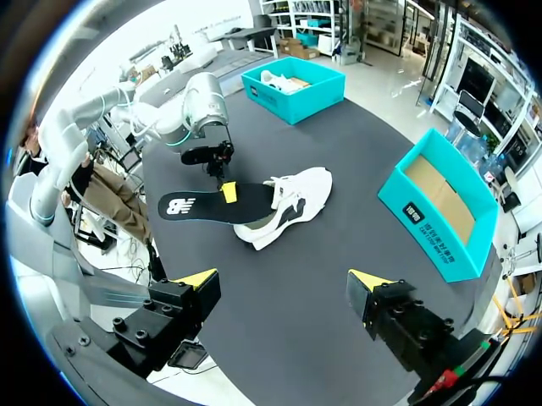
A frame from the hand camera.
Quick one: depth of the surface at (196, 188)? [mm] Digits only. 563
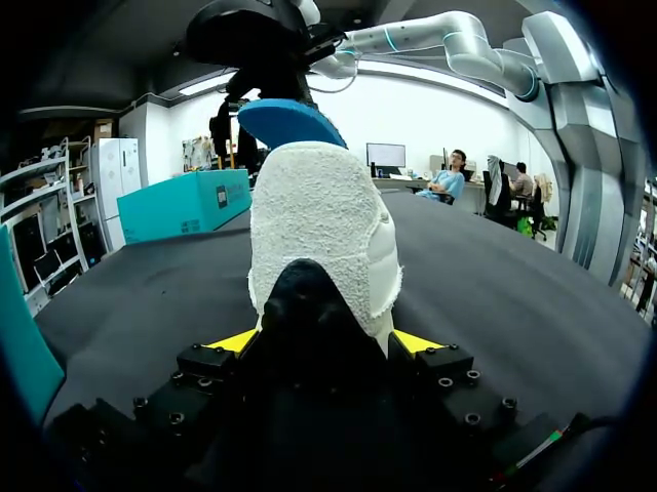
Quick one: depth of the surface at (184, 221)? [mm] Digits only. 400
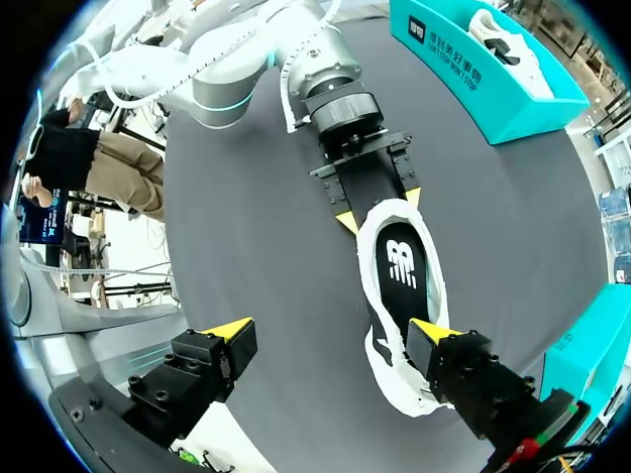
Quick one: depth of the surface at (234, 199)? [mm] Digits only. 349
